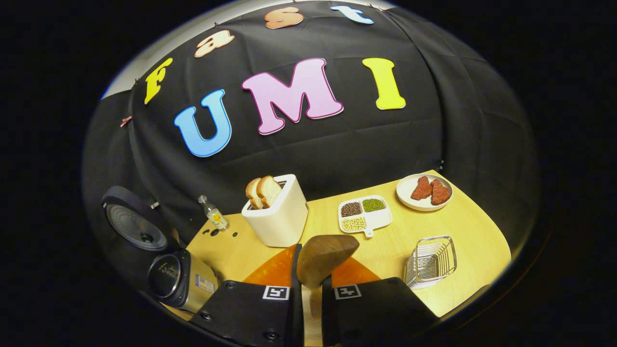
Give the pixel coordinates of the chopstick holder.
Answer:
(430,261)

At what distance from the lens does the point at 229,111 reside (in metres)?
0.53

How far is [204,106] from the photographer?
1.660ft

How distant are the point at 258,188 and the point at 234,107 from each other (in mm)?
434

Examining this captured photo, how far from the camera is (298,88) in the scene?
513 millimetres

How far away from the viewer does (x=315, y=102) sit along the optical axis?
21.45 inches

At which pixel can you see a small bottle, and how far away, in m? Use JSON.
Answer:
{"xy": [212, 213], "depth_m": 0.515}

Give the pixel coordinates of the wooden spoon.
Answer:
(324, 258)

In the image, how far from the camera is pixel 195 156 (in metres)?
0.60

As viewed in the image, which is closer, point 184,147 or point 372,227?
point 372,227

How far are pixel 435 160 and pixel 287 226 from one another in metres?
0.88

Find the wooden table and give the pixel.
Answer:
(462, 226)

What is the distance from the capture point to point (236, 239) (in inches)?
19.66

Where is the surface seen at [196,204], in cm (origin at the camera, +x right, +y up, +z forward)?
(-66.2, -18.0, 71.1)

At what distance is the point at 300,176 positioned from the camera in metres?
0.67

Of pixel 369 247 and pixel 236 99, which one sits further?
pixel 236 99

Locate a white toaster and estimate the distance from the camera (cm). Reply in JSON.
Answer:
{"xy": [278, 212], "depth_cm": 36.3}

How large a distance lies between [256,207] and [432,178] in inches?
23.96

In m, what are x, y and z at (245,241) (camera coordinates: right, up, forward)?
(-0.231, -0.262, 0.478)

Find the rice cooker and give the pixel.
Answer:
(181, 279)

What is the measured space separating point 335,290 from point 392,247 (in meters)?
0.33

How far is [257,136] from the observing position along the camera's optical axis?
58.8 cm

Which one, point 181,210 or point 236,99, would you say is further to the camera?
point 181,210
